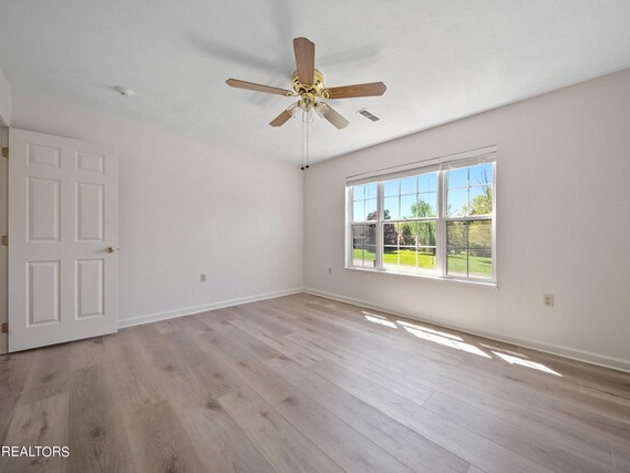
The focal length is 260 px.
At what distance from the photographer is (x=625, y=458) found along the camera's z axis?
128cm

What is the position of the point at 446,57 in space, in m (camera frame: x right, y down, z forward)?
(1.07, -1.45, 2.02)

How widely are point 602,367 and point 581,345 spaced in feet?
0.65

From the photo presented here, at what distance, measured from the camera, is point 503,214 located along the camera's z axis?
276 cm

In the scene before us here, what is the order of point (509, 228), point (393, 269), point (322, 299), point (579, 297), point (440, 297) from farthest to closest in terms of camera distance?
point (322, 299)
point (393, 269)
point (440, 297)
point (509, 228)
point (579, 297)

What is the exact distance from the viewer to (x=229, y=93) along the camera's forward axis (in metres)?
2.63

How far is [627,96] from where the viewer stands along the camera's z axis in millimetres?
2088

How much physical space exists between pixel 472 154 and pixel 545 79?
886 millimetres

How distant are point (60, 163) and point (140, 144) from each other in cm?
86

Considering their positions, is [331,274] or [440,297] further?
[331,274]

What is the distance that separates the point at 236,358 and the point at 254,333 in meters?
0.58

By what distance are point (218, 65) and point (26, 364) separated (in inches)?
123

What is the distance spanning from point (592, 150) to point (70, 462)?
433 cm

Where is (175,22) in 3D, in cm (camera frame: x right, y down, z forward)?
(-95, -146, 179)

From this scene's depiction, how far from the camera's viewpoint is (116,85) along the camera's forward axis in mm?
2570

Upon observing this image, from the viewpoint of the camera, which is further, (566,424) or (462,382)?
(462,382)

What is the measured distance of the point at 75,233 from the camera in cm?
287

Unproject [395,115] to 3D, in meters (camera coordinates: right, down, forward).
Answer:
(0.97, -1.44, 3.01)

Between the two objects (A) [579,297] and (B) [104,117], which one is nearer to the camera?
(A) [579,297]

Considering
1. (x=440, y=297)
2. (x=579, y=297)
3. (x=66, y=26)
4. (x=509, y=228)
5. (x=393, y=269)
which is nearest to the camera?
(x=66, y=26)

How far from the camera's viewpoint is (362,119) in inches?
122

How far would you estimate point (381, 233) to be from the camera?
408cm

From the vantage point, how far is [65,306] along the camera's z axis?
281cm
